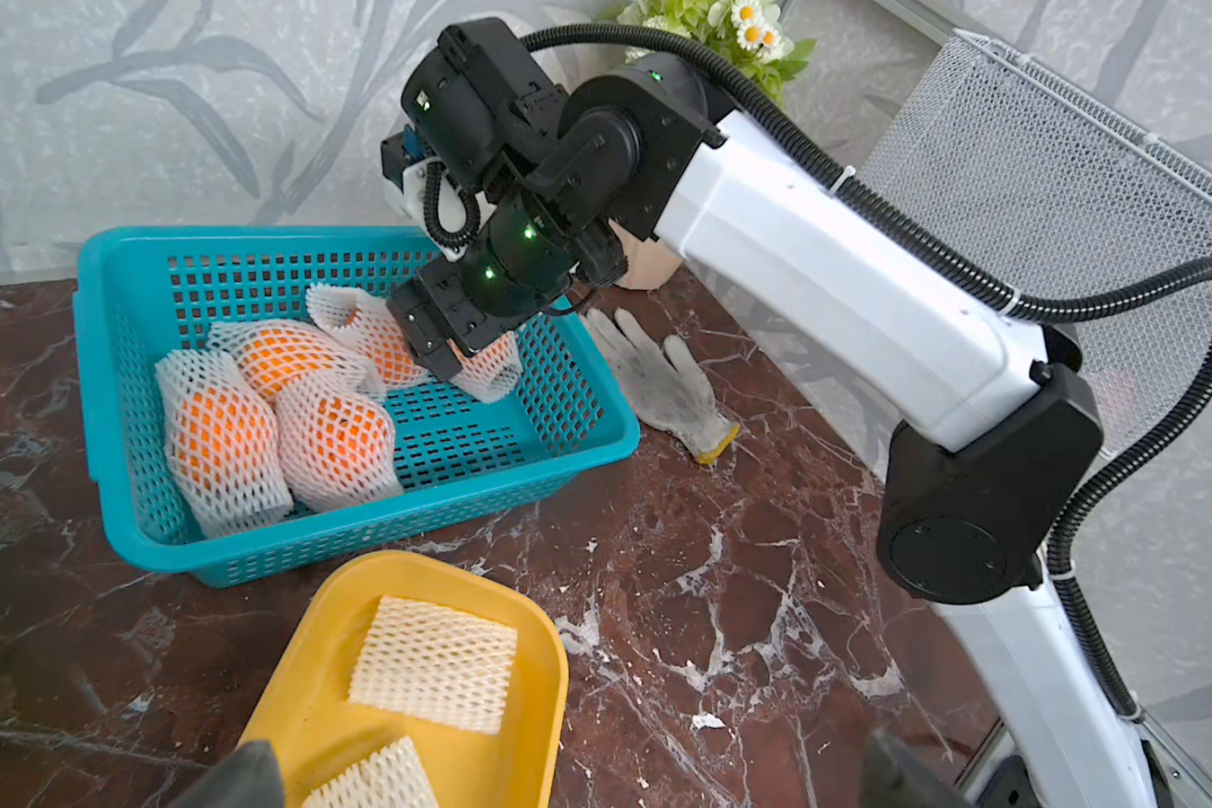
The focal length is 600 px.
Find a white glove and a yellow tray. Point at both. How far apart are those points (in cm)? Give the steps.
White glove: at (662, 380), depth ≈ 69.4 cm
Yellow tray: at (488, 773), depth ≈ 39.1 cm
Difference in the image plane ≈ 30.6 cm
Depth difference = 69.4 − 39.1 = 30.3 cm
Distance = √(difference in the image plane² + depth difference²) = √(30.6² + 30.3²) = 43.1 cm
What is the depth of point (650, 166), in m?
0.289
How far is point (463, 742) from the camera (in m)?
0.397
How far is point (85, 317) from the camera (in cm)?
37.7
